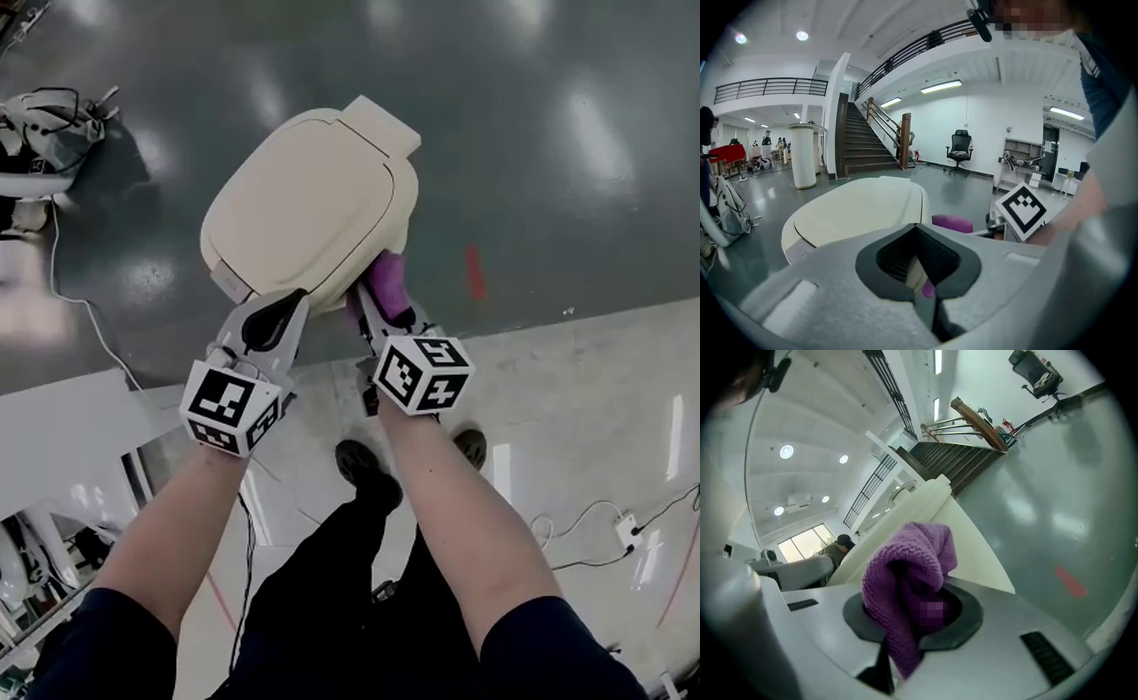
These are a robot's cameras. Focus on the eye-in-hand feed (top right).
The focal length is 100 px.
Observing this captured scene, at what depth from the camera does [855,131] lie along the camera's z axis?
251.0cm

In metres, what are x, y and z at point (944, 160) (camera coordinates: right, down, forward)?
(0.849, -0.402, 3.038)

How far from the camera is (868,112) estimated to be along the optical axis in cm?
318.8

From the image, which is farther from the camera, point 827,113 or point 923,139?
point 923,139

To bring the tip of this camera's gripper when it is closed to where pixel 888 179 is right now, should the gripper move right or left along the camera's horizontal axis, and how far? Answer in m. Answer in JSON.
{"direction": "left", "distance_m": 0.095}

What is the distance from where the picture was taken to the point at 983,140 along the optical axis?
224.3cm

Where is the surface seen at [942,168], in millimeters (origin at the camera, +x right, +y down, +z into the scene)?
(736, -144, 2856)

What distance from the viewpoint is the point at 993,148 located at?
2.111 m

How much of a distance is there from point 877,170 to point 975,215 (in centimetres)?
185.8

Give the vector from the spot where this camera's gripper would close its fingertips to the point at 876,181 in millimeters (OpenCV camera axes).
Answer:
(-119, -31, 170)

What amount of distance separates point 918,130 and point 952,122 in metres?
1.250

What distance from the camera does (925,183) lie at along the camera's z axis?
1518 mm

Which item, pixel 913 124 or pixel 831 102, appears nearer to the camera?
pixel 831 102

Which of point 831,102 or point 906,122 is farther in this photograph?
point 906,122

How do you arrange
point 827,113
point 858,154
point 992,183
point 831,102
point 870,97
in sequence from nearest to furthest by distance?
point 831,102 → point 827,113 → point 992,183 → point 858,154 → point 870,97

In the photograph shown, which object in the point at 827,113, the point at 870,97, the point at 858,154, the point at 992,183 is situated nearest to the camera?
the point at 827,113

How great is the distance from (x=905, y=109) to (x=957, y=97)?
2038 mm

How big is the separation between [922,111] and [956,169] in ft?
7.490

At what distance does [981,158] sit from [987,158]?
13.7cm

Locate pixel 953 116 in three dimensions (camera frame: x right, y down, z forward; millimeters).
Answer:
(1033, -1624, 2634)

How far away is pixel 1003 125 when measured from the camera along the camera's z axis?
6.118 ft

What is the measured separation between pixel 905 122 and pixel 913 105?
1.925 metres

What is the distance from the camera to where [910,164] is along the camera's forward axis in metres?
2.892

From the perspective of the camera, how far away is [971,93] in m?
2.147

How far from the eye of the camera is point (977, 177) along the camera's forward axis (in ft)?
6.972

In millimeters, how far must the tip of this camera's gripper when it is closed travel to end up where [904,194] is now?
116

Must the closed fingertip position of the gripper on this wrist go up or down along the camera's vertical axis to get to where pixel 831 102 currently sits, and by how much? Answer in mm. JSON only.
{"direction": "up", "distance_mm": 1061}
